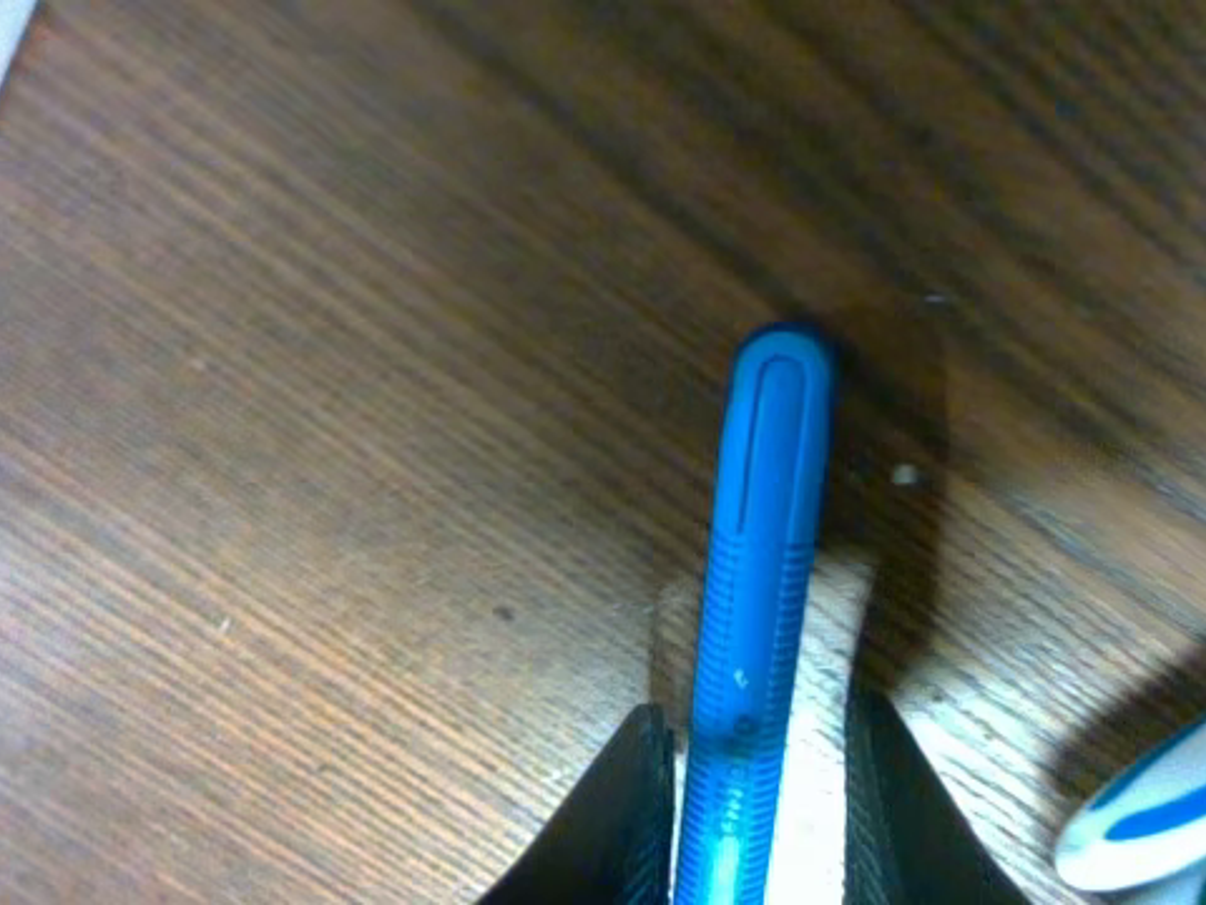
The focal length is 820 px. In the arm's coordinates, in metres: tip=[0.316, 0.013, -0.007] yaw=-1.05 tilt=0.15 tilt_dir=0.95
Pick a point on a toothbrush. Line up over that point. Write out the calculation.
Toothbrush: at (780, 393)
Going straight down, the gripper lands at: (724, 749)
Offset right in the image ≈ 0.005 m
Offset up in the image ≈ 0.042 m
Image right, in the arm's axes = (cos(yaw), sin(yaw)) = (cos(-1.05), sin(-1.05)) = (0.498, -0.867)
Image up, in the arm's axes = (-sin(yaw), cos(yaw)) = (0.867, 0.498)
Move = offset right × image right + offset up × image up = 0.005 × (0.498, -0.867) + 0.042 × (0.867, 0.498) = (0.039, 0.017) m
Target = tip + move = (0.316, 0.013) + (0.039, 0.017) = (0.355, 0.030) m
Distance to move = √(0.039² + 0.017²) = 0.043 m
Lined up before the move (within 0.02 m)? 0.043 ≥ 0.02, so no
